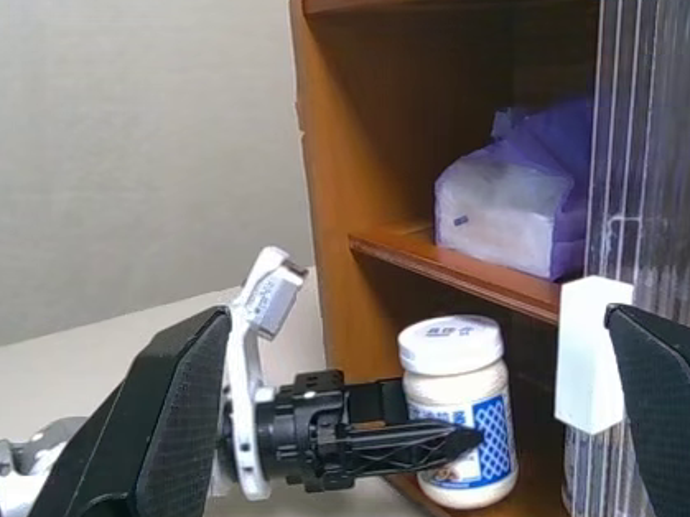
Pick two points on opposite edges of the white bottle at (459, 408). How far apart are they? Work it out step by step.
Actual size ≈ 9.9 cm
Opposite edges: (446, 316), (473, 507)
Size in the image = sqrt((473 - 446)^2 + (507 - 316)^2) = 193 px
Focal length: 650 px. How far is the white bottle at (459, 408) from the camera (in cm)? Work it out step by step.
Distance = focal length * actual size / size in the image = 650 * 9.9 / 193 = 33.3 cm
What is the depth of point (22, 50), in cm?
80.3
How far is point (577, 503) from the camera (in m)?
0.274
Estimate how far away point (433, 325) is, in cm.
34.9
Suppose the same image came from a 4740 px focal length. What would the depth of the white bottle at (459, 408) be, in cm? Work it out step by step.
Distance = focal length * actual size / size in the image = 4740 * 9.9 / 193 = 243.1 cm
